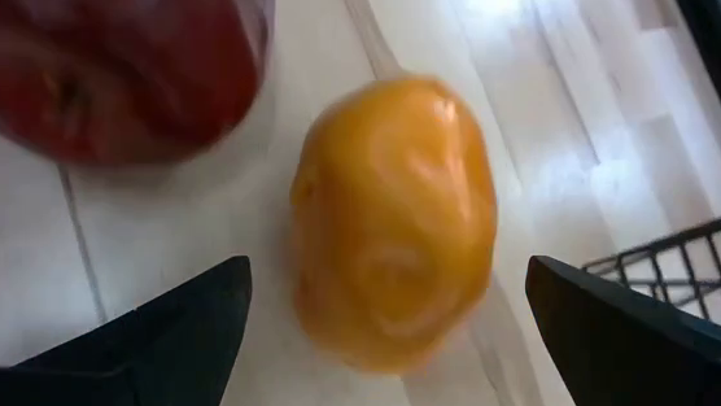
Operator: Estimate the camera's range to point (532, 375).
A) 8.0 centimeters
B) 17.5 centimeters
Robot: B
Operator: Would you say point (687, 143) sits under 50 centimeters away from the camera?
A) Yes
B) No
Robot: A
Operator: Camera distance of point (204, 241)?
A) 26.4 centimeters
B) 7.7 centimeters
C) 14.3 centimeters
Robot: C
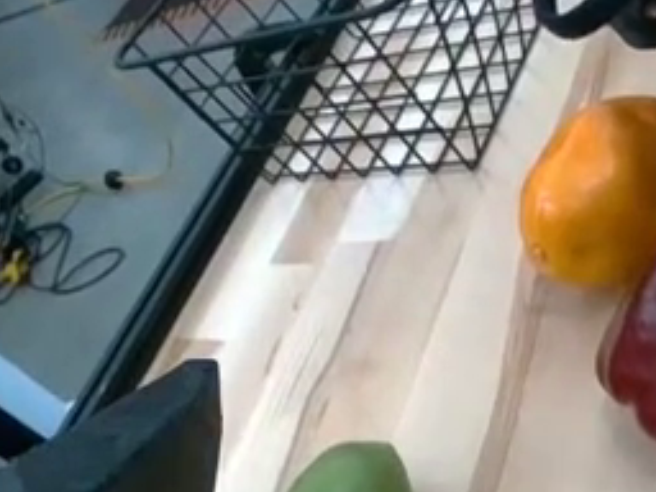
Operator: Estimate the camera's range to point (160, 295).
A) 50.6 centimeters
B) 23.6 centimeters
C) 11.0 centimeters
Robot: A
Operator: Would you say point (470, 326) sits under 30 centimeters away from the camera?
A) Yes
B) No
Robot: B
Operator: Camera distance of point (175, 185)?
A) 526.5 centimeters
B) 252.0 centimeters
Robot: B
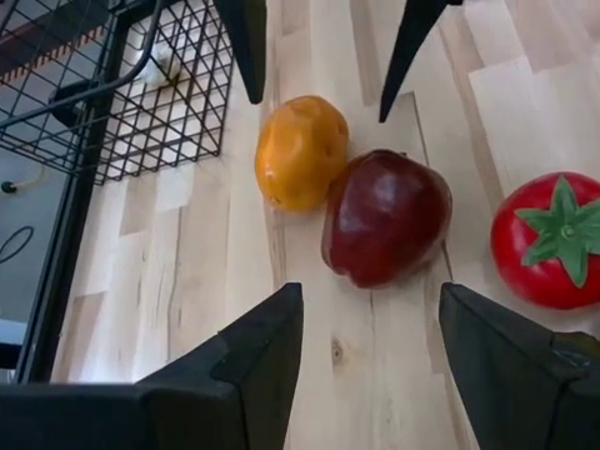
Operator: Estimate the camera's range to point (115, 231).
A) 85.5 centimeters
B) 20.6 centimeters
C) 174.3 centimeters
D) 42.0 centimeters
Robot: D
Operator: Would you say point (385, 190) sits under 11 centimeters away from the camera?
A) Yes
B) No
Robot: B
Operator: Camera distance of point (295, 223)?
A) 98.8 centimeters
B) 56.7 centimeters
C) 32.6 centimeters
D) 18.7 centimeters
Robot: C
